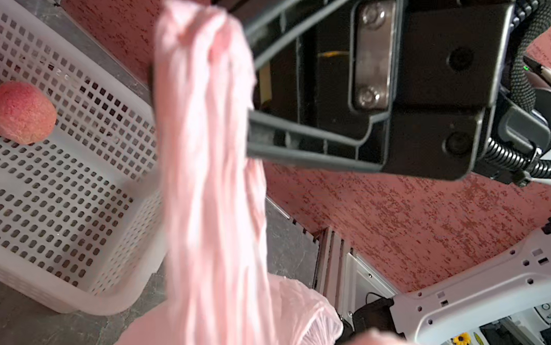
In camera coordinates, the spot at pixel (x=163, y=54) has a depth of 6 centimeters.
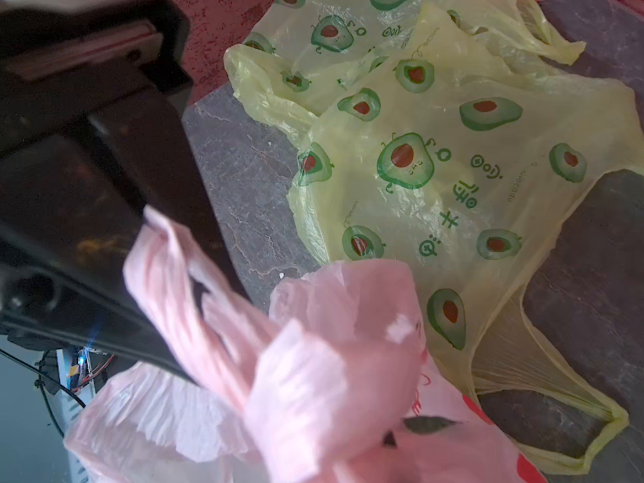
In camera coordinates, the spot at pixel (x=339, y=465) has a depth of 6 centimeters.
